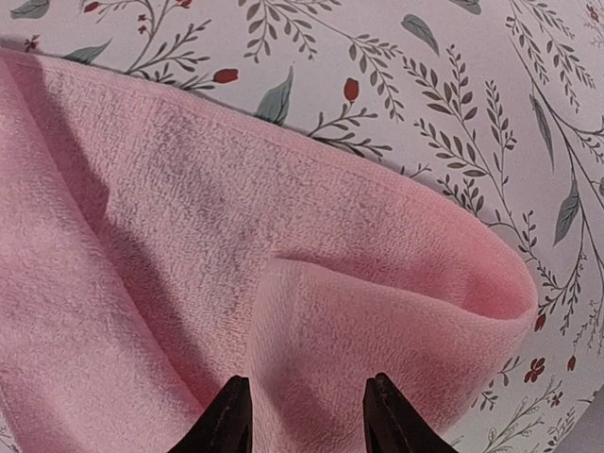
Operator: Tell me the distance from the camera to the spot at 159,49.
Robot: Approximately 112 millimetres.
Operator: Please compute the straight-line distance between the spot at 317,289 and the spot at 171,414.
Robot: Roughly 77 millimetres in a straight line.
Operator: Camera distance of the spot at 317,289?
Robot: Looks like 111 millimetres.
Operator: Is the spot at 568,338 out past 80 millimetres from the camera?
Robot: Yes
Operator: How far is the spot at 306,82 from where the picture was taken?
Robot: The spot at 306,82 sits about 119 millimetres away.
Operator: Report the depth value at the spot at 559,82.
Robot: I'd say 131 millimetres.
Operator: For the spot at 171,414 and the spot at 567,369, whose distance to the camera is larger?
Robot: The more distant is the spot at 567,369.
